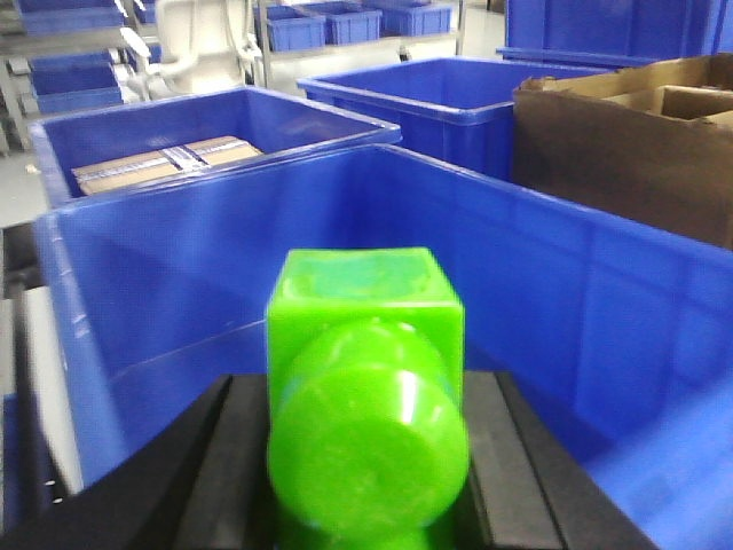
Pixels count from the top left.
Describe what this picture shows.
A gripper holds a shiny green object in front of a big blue bin, with more blue bins and cardboard boxes in the background.
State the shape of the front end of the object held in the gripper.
Round and bulbous
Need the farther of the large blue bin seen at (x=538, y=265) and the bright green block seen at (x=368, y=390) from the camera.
large blue bin
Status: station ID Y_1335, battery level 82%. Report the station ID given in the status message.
The station ID is Y_1335.
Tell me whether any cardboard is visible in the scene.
Yes, there is cardboard in view.
